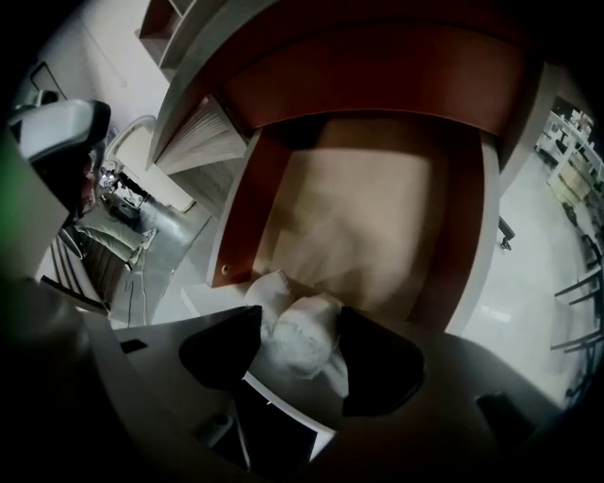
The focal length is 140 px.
| the point at [212, 228] vs the point at [202, 197] farther | The point at [212, 228] |
| depth at the point at [195, 249] | 69.1 centimeters |
| viewer distance to the point at [171, 218] | 98.9 centimeters |
| the point at [203, 230] camera depth | 70.4 centimeters |
| the point at [208, 241] depth | 74.1 centimeters |
| the point at [195, 249] to the point at [171, 218] dist | 68.0 centimeters |
| the point at [192, 241] distance to camera | 68.1 centimeters |
